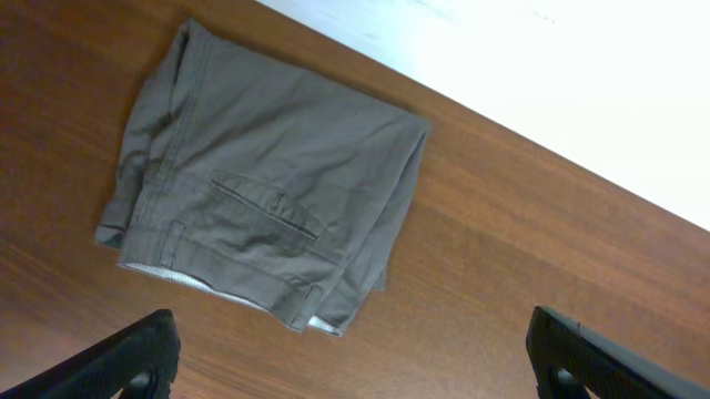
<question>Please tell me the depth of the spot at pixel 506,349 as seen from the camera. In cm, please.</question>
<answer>44.2 centimetres.</answer>
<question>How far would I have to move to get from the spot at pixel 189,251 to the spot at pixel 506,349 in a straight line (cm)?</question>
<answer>38.6 centimetres.</answer>
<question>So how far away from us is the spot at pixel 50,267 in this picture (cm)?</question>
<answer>35.7 centimetres.</answer>
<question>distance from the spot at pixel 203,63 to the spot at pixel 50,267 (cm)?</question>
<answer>26.2 centimetres.</answer>
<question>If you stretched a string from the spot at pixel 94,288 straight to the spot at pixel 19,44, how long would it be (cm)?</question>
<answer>27.7 centimetres.</answer>
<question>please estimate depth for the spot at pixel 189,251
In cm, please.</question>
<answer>35.7 centimetres.</answer>
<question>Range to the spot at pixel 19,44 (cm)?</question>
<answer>38.5 centimetres.</answer>
